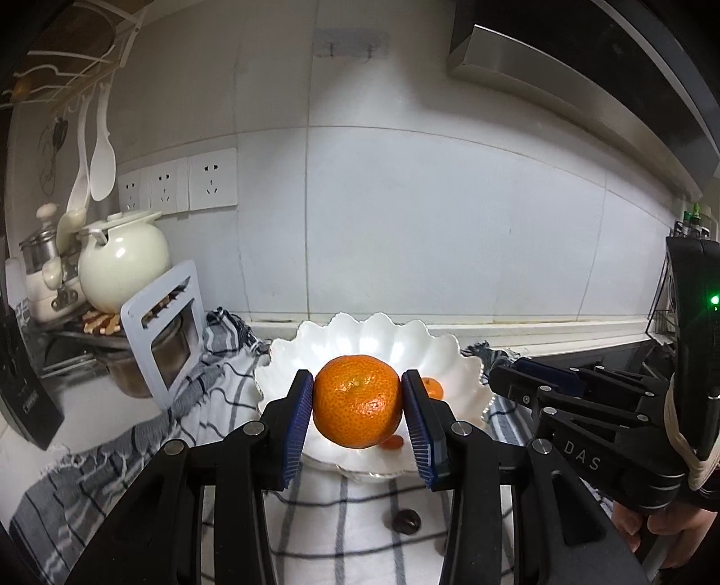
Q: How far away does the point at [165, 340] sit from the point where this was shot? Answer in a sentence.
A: The camera sees the point at [165, 340] at a depth of 0.316 meters.
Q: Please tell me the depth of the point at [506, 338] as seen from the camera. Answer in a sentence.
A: In this image, the depth of the point at [506, 338] is roughly 0.479 meters.
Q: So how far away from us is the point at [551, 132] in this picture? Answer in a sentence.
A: From the viewpoint of this photo, the point at [551, 132] is 0.321 meters away.
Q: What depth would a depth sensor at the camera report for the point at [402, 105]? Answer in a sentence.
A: From the lens, the point at [402, 105] is about 0.316 meters away.
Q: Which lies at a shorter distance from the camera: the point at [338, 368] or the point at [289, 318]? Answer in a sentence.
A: Of the two, the point at [338, 368] and the point at [289, 318], the one nearest the camera is the point at [338, 368].
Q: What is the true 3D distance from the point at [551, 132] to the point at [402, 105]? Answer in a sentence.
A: The real-world distance between the point at [551, 132] and the point at [402, 105] is approximately 0.273 meters.
